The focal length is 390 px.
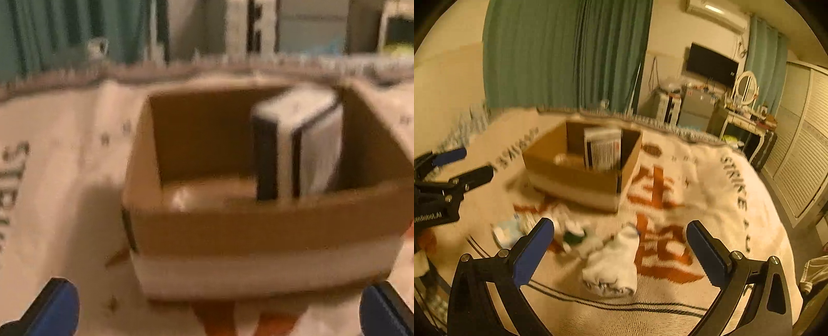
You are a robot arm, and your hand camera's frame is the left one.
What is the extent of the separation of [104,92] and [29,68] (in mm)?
1766

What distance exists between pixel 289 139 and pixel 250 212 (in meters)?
0.09

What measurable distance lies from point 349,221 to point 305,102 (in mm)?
122

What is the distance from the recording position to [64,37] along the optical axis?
2034 mm

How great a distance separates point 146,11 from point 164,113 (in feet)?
6.10

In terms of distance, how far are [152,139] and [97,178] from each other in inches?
3.69

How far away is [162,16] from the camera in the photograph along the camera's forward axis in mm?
2045

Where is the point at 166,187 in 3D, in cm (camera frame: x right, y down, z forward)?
(-4.4, 2.1, 42.0)

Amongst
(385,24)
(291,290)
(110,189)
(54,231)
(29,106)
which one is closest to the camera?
(291,290)

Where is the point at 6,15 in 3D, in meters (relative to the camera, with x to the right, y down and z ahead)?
(-1.106, -0.840, 1.791)

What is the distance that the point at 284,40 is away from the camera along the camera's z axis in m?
1.82

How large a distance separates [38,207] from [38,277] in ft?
0.32

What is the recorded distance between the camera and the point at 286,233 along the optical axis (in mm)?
243

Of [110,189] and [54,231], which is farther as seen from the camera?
[110,189]

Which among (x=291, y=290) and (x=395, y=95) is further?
(x=395, y=95)

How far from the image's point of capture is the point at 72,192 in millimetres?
415

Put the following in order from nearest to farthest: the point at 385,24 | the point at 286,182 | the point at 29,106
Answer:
the point at 286,182 → the point at 29,106 → the point at 385,24

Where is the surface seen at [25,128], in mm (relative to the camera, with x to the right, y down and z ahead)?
(-255, -57, 500)

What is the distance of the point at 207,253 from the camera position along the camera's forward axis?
25.0 centimetres

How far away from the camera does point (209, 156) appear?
0.42 metres

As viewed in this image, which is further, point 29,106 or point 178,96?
point 29,106

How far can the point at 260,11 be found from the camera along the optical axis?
5.590 ft

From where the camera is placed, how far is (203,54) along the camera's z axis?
85.17 inches
